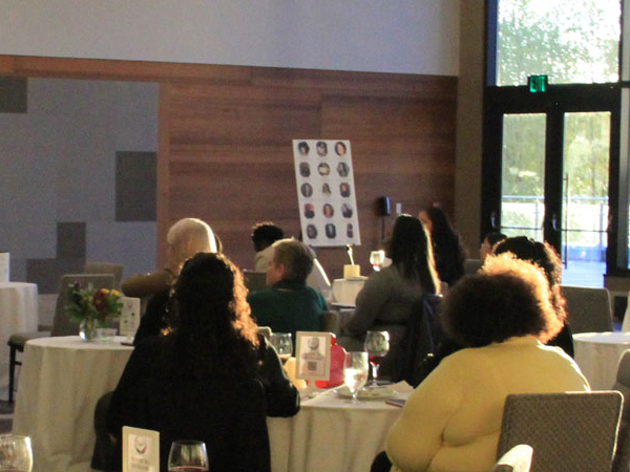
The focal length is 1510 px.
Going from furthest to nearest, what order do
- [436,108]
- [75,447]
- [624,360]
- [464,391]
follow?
[436,108]
[75,447]
[624,360]
[464,391]

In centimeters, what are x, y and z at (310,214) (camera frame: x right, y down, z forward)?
(-5, -20, 1451)

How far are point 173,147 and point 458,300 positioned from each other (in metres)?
10.2

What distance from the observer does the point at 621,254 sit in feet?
47.7

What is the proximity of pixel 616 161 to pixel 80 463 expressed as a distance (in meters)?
9.17

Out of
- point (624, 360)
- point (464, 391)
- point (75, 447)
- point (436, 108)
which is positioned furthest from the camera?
point (436, 108)

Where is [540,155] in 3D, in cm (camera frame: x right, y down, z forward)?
(214, -77, 1506)

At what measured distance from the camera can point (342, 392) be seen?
4713 mm

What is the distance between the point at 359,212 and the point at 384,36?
174cm

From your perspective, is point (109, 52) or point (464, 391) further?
point (109, 52)

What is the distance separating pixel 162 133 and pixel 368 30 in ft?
8.22

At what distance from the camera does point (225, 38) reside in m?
13.9

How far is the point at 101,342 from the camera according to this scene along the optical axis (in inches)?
245

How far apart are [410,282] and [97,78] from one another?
7171 millimetres

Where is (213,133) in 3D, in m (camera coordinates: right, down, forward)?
(-0.93, -0.94, 13.92)

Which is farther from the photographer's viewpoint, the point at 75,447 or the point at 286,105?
the point at 286,105

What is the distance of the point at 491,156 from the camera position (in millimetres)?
15381

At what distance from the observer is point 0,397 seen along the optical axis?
337 inches

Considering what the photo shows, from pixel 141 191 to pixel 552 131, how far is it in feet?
13.4

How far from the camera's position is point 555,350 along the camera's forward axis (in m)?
3.75

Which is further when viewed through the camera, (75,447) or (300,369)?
(75,447)

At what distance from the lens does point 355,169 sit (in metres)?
14.8

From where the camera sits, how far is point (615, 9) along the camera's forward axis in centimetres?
1452
